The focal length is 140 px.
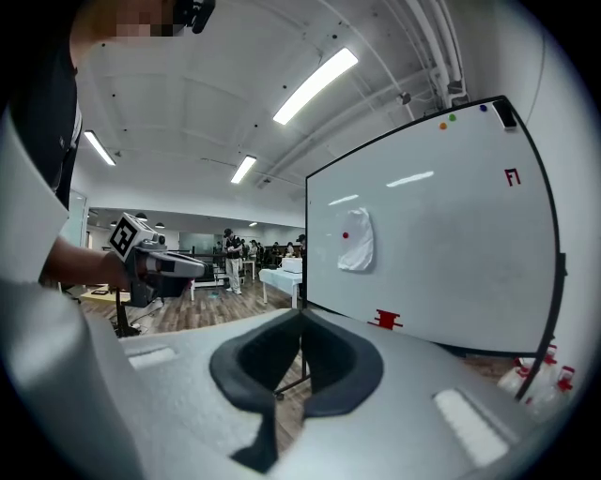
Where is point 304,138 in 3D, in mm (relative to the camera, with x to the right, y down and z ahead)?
(60, -2276, 2826)

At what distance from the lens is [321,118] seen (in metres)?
2.245

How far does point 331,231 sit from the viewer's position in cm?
79.9

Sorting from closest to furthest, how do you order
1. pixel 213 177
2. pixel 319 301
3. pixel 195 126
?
pixel 319 301
pixel 195 126
pixel 213 177

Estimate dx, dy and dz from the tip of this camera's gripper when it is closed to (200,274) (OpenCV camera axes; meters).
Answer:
(-0.180, 0.013, 0.118)

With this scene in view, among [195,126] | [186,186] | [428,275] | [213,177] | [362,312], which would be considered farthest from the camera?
[213,177]

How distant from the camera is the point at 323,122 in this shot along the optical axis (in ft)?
7.639

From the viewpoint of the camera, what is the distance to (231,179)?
121.92 inches

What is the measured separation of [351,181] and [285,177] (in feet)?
13.427

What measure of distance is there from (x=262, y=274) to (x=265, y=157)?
3.006m

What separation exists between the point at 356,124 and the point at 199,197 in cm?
434.9

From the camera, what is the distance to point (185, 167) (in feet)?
10.374

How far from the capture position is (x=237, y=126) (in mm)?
2366

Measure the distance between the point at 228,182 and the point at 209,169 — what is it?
2.314ft

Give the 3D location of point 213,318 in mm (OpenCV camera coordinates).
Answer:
(-1515, 1371, 2016)

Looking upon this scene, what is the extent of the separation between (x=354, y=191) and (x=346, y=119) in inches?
99.64

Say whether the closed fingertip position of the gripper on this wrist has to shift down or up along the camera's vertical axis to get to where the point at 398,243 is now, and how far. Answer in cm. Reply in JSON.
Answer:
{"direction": "up", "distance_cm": 3.4}

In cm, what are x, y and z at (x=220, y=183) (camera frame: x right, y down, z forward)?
(-251.2, -170.1, 385.0)

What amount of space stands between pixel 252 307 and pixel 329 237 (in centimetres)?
259.7

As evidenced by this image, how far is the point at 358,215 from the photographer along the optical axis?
0.651 metres

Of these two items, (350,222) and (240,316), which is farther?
(240,316)

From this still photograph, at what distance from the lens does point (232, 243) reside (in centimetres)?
380.7

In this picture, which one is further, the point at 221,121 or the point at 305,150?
the point at 305,150

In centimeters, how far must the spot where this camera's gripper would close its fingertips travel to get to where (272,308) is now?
295.7

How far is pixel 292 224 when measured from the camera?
552.2 cm

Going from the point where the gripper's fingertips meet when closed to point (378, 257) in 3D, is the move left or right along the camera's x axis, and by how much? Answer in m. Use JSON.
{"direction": "right", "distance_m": 0.337}

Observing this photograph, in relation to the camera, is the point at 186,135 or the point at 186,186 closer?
the point at 186,135
